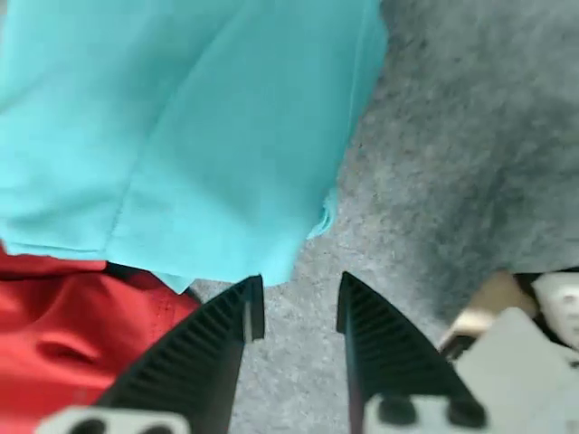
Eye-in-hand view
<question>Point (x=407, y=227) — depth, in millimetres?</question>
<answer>approx. 190 millimetres</answer>
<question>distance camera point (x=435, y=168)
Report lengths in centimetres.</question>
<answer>approx. 18.0 centimetres</answer>
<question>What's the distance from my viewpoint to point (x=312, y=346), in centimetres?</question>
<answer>approx. 21.4 centimetres</answer>
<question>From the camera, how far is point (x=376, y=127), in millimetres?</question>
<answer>approx. 176 millimetres</answer>
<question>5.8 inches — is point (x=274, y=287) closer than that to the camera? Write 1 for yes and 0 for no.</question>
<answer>0</answer>
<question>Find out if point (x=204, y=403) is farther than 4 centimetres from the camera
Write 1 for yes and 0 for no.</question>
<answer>1</answer>
